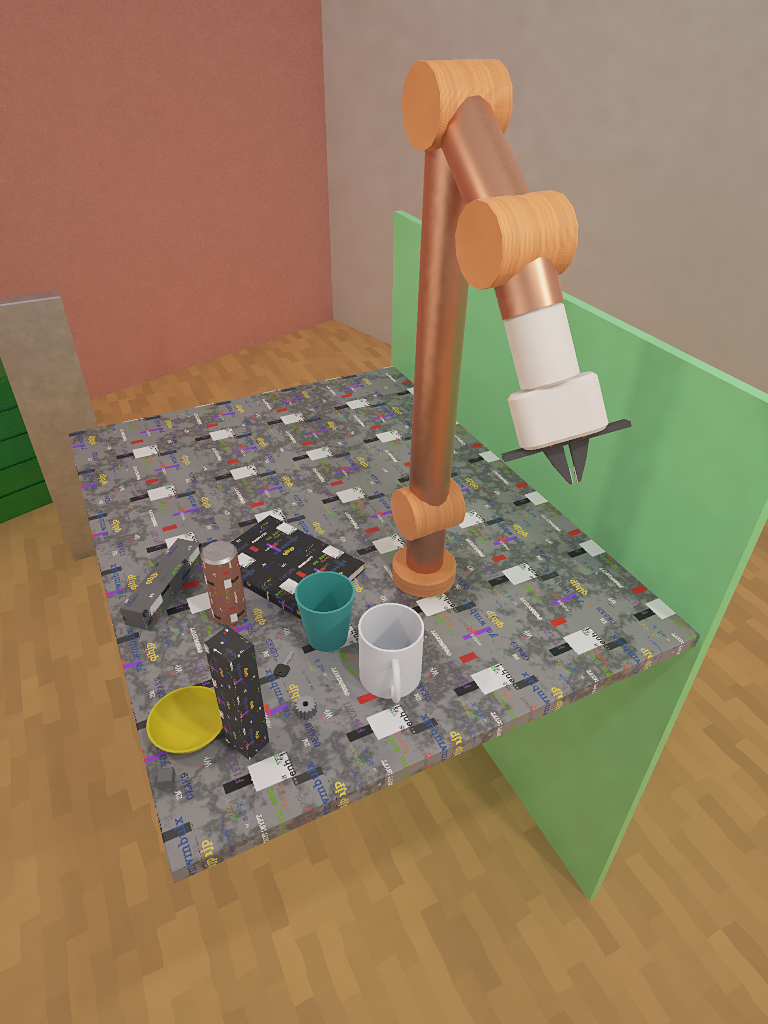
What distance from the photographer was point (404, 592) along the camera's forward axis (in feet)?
3.665

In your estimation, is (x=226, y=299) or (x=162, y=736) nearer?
(x=162, y=736)

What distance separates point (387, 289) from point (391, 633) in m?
3.329

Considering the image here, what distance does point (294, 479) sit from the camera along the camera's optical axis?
1.375m

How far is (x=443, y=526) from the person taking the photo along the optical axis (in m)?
1.041

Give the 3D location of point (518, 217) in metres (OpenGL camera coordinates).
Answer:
(0.124, 0.271, -0.619)

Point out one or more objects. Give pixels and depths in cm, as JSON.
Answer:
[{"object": "book", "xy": [286, 561], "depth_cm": 115.0}, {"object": "box", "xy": [238, 691], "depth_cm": 78.7}]

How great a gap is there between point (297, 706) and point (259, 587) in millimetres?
247

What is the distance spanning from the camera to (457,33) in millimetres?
2967

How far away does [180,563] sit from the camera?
1.111m

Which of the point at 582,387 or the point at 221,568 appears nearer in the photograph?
the point at 582,387

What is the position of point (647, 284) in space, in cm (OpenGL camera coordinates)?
(110.3, 95.2, -281.2)

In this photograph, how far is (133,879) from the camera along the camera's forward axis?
5.350 ft

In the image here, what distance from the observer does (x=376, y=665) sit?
35.87 inches

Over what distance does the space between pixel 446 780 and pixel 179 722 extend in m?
1.132

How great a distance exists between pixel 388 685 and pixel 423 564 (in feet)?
0.754

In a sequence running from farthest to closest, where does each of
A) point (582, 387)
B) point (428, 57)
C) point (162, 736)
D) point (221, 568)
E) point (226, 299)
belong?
point (226, 299)
point (428, 57)
point (221, 568)
point (162, 736)
point (582, 387)

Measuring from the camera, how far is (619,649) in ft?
3.358
